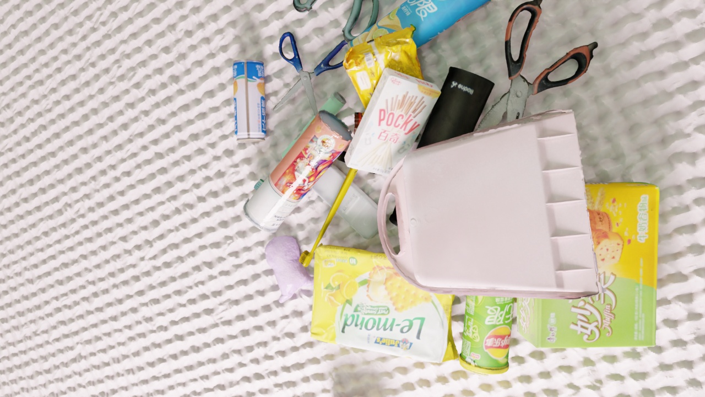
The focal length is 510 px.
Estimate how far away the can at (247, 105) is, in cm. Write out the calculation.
Endpoints: (248, 60), (250, 141)
Actual size: about 13.8 cm
Size in the image = sqrt((250 - 248)^2 + (141 - 60)^2) = 81 px
Depth = focal length * actual size / size in the image = 510 * 13.8 / 81 = 86.9 cm
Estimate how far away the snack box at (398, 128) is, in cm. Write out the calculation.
Endpoints: (414, 77), (368, 172)
Actual size: about 15.5 cm
Size in the image = sqrt((414 - 368)^2 + (172 - 77)^2) = 106 px
Depth = focal length * actual size / size in the image = 510 * 15.5 / 106 = 74.6 cm
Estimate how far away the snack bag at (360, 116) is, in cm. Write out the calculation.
Endpoints: (353, 125), (418, 137)
Actual size: about 10.4 cm
Size in the image = sqrt((418 - 353)^2 + (137 - 125)^2) = 66 px
Depth = focal length * actual size / size in the image = 510 * 10.4 / 66 = 80.4 cm
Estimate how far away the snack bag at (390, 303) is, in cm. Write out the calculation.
Endpoints: (313, 290), (450, 316)
Actual size: about 21.8 cm
Size in the image = sqrt((450 - 313)^2 + (316 - 290)^2) = 139 px
Depth = focal length * actual size / size in the image = 510 * 21.8 / 139 = 80.0 cm
